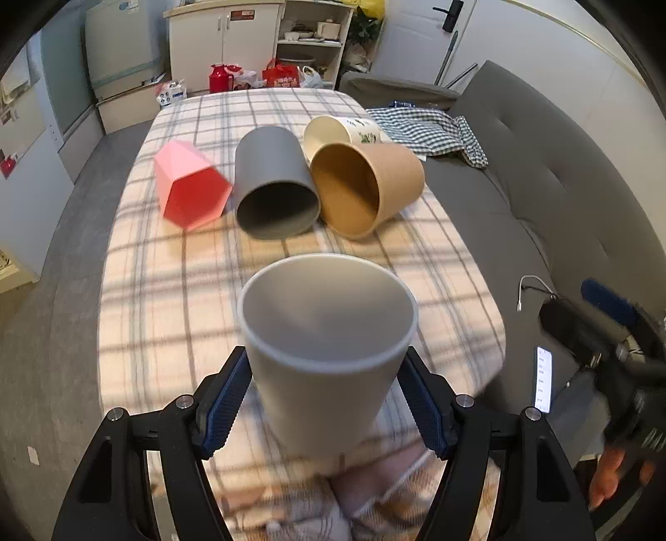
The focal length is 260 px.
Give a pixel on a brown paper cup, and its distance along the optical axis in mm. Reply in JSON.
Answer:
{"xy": [364, 187], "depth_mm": 276}

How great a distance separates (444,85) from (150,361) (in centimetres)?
152.0

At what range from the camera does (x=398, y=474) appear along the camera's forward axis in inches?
5.78

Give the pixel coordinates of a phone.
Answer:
[543, 379]

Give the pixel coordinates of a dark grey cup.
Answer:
(273, 183)

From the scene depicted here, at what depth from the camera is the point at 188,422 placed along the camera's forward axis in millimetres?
65

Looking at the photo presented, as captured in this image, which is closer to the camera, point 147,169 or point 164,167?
point 164,167

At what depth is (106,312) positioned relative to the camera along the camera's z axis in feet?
0.537

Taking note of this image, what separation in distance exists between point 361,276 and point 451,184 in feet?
2.459

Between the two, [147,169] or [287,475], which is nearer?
[287,475]

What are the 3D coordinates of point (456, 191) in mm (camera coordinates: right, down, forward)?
(402, -283, 668)

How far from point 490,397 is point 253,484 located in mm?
486

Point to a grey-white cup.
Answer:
(329, 354)

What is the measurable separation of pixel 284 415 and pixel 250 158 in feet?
0.627

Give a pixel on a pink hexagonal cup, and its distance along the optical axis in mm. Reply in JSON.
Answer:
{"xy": [190, 189], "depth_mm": 183}

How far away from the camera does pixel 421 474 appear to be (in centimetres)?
14.7

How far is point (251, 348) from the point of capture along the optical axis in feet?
0.288

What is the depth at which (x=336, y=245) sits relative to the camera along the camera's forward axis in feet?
0.779

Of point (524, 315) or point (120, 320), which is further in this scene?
point (524, 315)

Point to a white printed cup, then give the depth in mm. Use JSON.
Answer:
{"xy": [341, 131], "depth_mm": 236}

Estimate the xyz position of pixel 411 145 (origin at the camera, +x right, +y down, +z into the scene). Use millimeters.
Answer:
(286, -457, 715)

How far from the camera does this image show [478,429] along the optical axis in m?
0.057

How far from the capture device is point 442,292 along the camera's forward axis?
233 millimetres
